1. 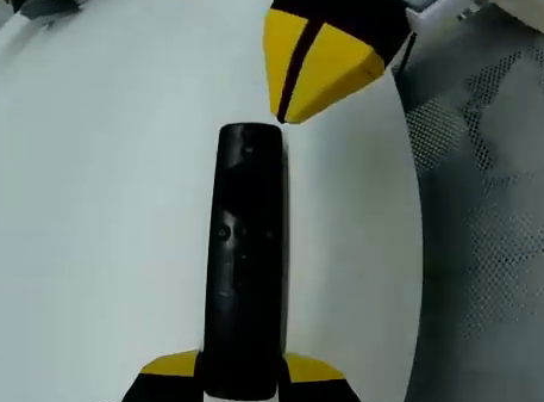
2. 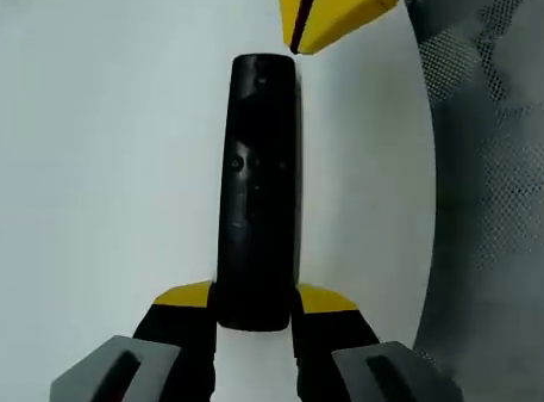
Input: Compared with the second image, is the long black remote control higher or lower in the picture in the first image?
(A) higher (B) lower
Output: B
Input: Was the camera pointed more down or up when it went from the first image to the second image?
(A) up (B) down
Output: B
